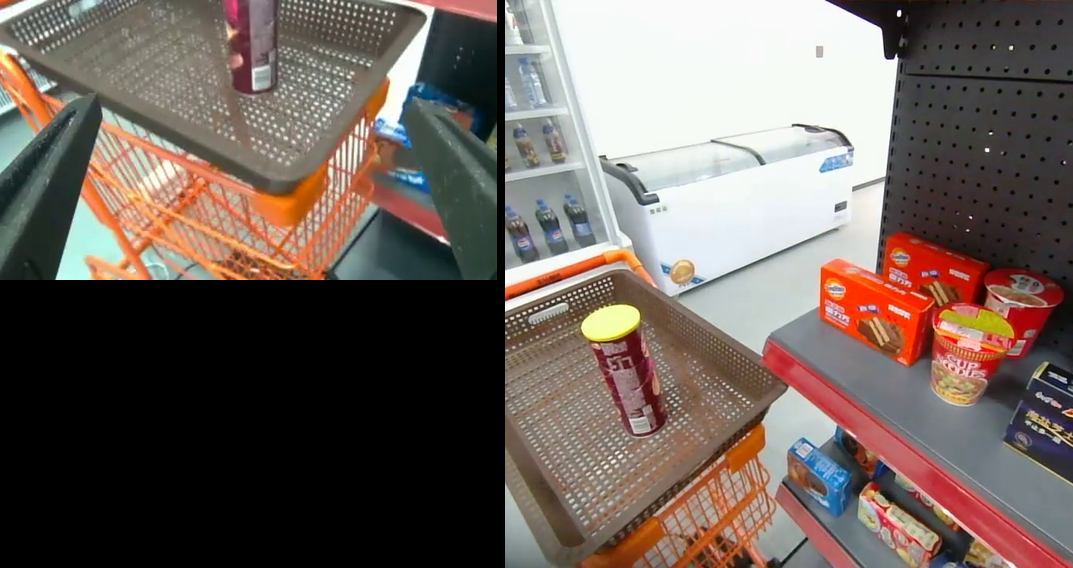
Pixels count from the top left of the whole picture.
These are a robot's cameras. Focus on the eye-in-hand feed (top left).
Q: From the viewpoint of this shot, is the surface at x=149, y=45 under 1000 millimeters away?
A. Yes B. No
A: A. Yes
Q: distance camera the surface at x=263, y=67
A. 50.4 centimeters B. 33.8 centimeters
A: A. 50.4 centimeters
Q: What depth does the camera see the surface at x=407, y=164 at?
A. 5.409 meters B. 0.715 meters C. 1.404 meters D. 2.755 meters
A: B. 0.715 meters
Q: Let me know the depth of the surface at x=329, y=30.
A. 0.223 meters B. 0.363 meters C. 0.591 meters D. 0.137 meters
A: C. 0.591 meters
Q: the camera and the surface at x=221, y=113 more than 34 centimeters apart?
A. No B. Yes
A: B. Yes
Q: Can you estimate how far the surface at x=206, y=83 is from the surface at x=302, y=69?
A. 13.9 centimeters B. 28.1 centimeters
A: A. 13.9 centimeters
